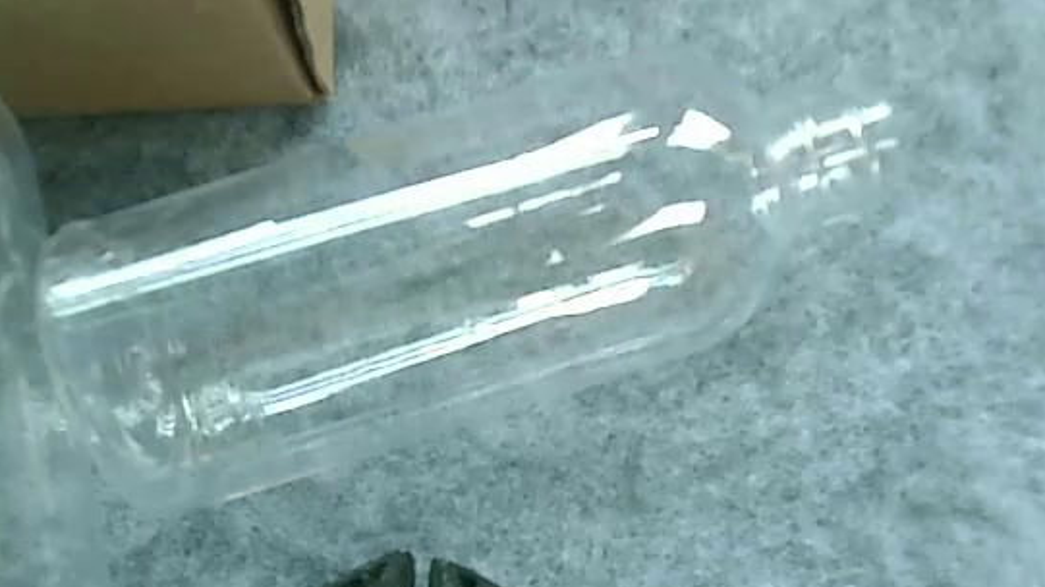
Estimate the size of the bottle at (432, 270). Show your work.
Actual span ≈ 14.2 cm
Edge pixels: (65, 388), (893, 123)
Apparent span = √((893 − 65)² + (388 − 123)²) = 869 px
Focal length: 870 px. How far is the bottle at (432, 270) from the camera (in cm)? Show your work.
Depth = focal length × actual span ÷ apparent span = 870 × 14.2 ÷ 869 = 14.2 cm
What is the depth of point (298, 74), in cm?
13.7
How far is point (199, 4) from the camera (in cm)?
11.4
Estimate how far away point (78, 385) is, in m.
0.143
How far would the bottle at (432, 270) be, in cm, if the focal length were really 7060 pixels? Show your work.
Depth = focal length × actual span ÷ apparent span = 7060 × 14.2 ÷ 869 = 115.4 cm
